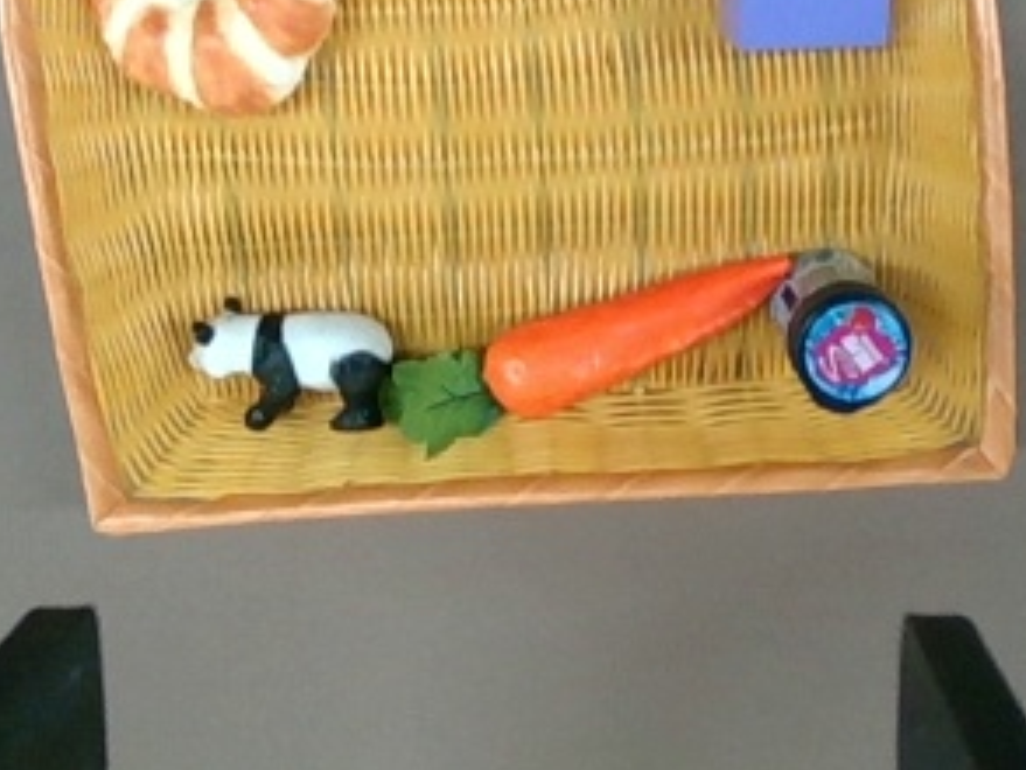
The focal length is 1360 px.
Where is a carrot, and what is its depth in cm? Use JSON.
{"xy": [569, 358], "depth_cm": 58.9}
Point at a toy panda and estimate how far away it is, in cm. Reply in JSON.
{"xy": [288, 351], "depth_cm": 59.2}
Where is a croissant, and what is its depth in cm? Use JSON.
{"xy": [218, 36], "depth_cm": 55.4}
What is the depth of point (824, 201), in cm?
60.8
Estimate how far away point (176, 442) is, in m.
0.60
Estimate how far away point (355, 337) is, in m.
0.59
